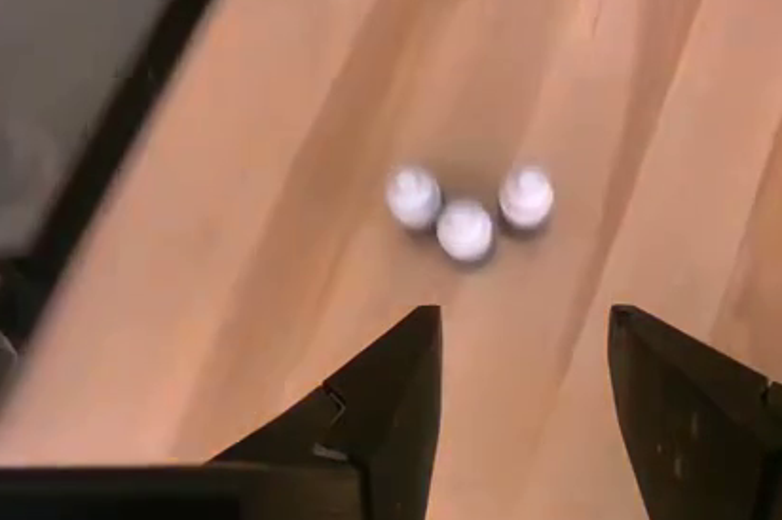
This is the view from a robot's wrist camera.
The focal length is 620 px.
A crop window starts centred on the image; to bring it closer to the small bottle located at column 526, row 192, should it slide right or left?
Answer: Right
If arms enter from the left and right edges of the photo and the nearer arm always does the grasp, should the right arm take the small bottle located at column 526, row 192?
Answer: Yes
